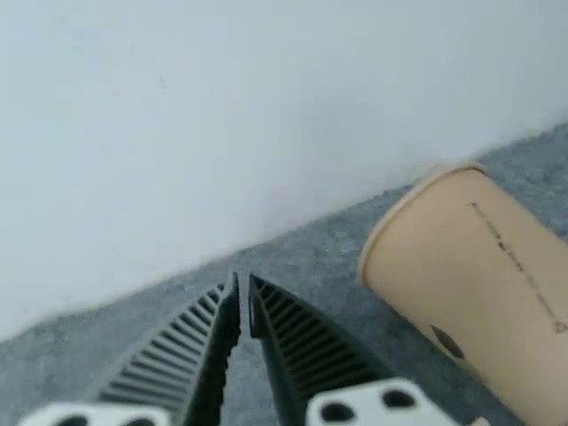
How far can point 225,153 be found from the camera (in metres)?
0.22

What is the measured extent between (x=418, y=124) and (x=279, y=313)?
17.1 centimetres

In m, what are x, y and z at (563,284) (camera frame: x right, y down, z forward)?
(0.093, 0.023, 0.132)

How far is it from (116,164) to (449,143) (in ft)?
0.64

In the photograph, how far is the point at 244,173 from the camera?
8.94 inches

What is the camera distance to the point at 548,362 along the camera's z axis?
12.4 centimetres

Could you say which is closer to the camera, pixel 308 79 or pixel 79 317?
pixel 308 79

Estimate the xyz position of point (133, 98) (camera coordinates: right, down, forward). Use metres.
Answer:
(-0.069, -0.054, 0.187)

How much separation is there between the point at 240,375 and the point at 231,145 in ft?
0.39

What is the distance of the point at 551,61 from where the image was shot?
0.23 meters

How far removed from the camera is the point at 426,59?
0.21 meters

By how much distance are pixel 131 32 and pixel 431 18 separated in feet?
0.47

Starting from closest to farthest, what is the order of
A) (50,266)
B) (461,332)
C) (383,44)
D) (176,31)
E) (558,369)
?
1. (558,369)
2. (461,332)
3. (176,31)
4. (383,44)
5. (50,266)

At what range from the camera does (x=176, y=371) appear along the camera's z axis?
0.09 metres

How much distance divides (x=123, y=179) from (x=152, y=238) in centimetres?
4.3

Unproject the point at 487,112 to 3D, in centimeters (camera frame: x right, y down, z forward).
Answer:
(12.4, -6.1, 24.3)

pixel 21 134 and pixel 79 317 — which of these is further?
pixel 79 317

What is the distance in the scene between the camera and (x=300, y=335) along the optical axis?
3.88 inches

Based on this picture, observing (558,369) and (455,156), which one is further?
(455,156)

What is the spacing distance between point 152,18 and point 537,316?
183 millimetres

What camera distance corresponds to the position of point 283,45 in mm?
190

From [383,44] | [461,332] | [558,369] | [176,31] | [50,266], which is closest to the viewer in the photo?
[558,369]

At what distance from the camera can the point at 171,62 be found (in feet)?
0.60
